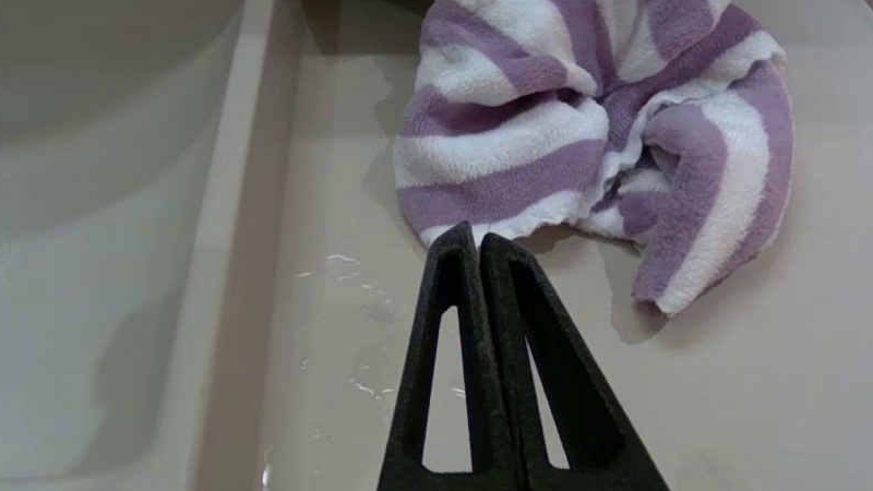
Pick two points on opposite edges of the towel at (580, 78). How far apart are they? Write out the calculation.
Actual size ≈ 16.5 cm
Opposite edges: (421, 45), (791, 124)
Size in the image = √((791 - 421)² + (124 - 45)²) = 378 px
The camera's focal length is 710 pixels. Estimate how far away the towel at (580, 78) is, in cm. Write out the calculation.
Depth = focal length × actual size / size in the image = 710 × 16.5 / 378 = 31.0 cm
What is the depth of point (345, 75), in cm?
38.8
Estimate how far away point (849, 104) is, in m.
0.368
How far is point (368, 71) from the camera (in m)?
0.389
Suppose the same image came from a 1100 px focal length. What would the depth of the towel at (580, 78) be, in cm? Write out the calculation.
Depth = focal length × actual size / size in the image = 1100 × 16.5 / 378 = 48.0 cm
